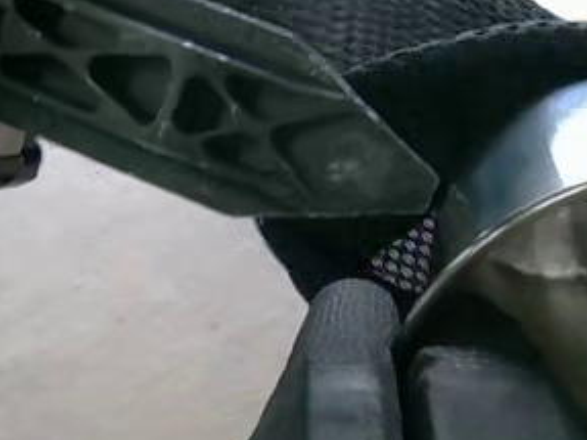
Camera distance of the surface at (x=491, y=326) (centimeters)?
Approximately 7.5 cm
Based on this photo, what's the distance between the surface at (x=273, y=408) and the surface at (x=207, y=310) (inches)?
Approximately 6.7 in
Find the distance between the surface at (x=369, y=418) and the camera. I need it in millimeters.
Approximately 62 mm
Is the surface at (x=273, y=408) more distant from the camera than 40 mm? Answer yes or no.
Yes
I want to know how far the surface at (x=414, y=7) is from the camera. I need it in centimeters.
Approximately 13.7 cm
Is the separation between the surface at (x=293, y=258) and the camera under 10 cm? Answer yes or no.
No
